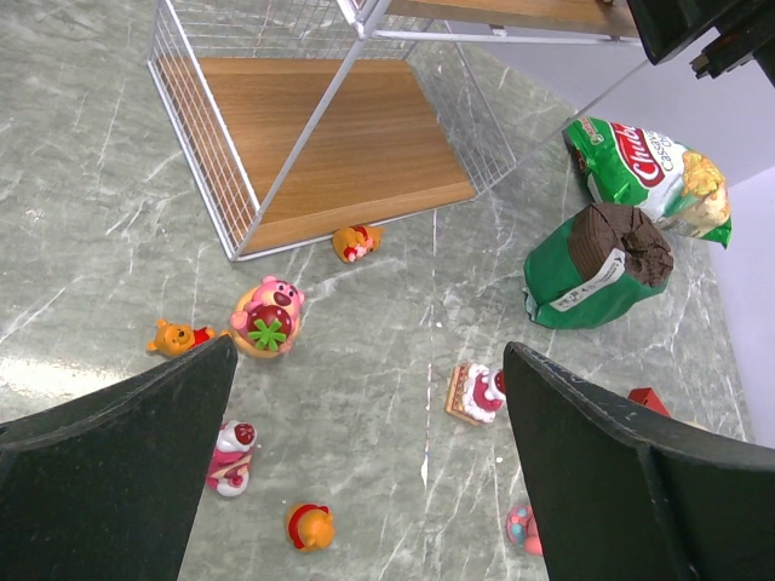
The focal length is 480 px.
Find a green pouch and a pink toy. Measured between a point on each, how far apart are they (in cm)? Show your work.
Green pouch: pixel (607, 260), depth ≈ 46.9 cm
Pink toy: pixel (233, 454), depth ≈ 28.8 cm
Offset across the image ≈ 34.0 cm
Depth offset = 46.9 − 28.8 = 18.1 cm
Total distance = √(offset across the image² + depth offset²) = √(34.0² + 18.1²) = 38.5 cm
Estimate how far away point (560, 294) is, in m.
0.510
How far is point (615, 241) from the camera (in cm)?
48.8
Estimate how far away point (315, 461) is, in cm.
36.9
